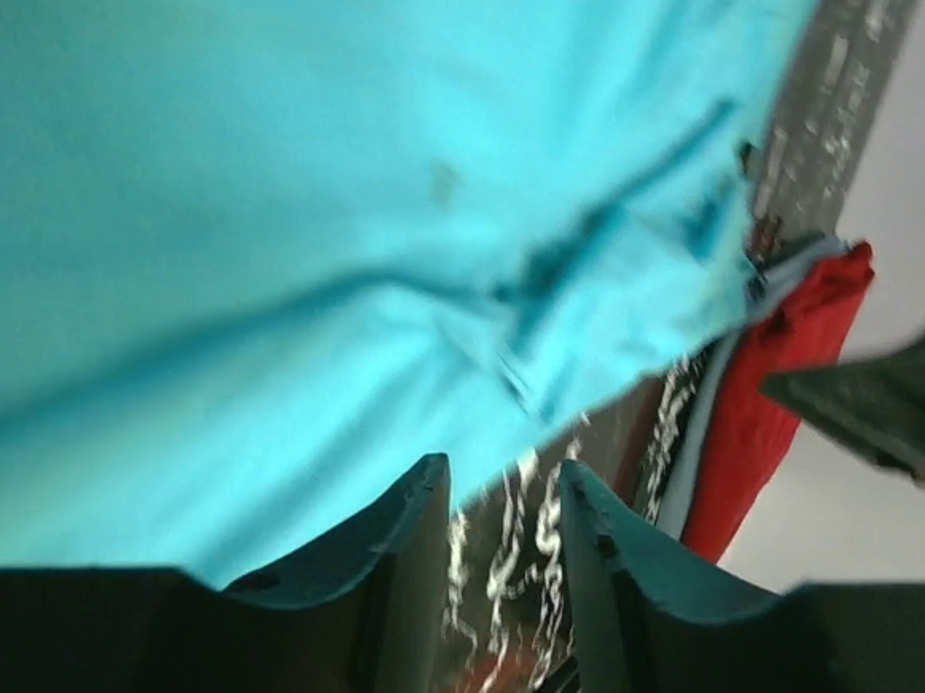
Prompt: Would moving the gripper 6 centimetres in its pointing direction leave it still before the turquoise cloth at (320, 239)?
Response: no

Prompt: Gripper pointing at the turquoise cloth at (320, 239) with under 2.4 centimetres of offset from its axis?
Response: no

